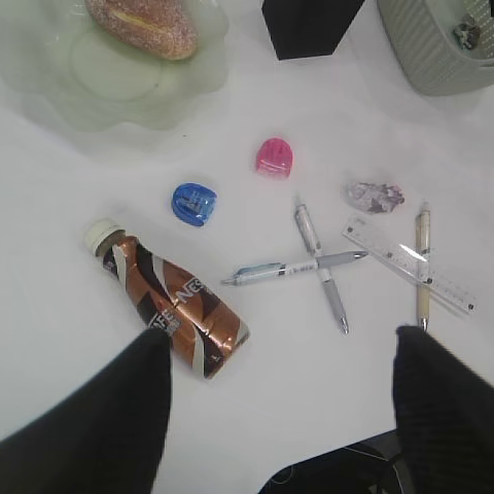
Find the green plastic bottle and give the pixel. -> There isn't a green plastic bottle in this view.
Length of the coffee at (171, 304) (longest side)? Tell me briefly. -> 16.4 cm, roughly.
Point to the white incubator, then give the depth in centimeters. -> I can't spot any white incubator.
